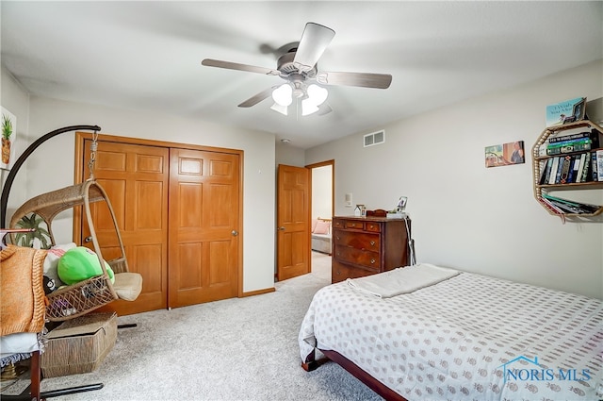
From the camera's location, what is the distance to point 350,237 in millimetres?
3145

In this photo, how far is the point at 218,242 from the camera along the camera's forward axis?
11.4 ft

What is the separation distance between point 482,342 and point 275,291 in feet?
9.79

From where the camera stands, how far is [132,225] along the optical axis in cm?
299

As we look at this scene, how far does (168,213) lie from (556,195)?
12.9 feet

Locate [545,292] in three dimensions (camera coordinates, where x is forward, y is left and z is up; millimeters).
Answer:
(1875, -1816, -686)

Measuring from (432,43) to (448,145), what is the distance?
4.51ft

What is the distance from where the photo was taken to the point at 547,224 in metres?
2.12

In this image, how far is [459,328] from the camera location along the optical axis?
1.32 metres

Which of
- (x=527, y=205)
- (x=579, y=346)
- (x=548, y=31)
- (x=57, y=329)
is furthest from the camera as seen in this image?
(x=527, y=205)

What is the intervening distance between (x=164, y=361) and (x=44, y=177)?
2211mm

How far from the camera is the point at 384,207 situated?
3443 mm

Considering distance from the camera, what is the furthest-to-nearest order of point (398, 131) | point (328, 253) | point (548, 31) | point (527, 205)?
point (328, 253), point (398, 131), point (527, 205), point (548, 31)

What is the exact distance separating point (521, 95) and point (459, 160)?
73cm

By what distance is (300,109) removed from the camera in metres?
2.94

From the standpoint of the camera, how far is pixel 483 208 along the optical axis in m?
2.51

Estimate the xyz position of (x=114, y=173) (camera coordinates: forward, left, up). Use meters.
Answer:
(2.90, 2.15, 0.31)

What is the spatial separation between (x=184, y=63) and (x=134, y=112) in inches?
56.8

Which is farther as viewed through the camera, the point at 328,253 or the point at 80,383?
the point at 328,253

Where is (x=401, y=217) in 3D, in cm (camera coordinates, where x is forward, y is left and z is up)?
(306, -122, -21)

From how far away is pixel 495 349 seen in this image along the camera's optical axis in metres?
1.16

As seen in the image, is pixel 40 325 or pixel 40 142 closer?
pixel 40 325

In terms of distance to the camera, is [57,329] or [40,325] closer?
[40,325]
